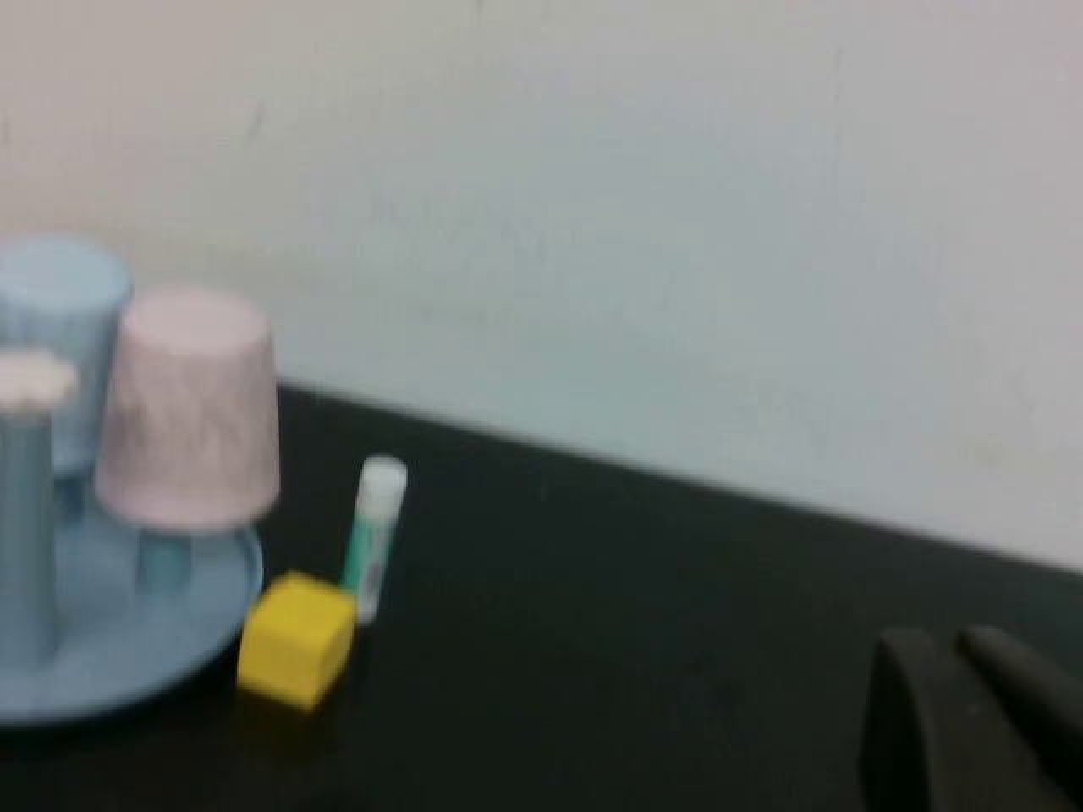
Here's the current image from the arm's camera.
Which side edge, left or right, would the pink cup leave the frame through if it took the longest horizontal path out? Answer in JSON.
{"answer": "right"}
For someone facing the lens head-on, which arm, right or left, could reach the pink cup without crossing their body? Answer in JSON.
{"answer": "right"}
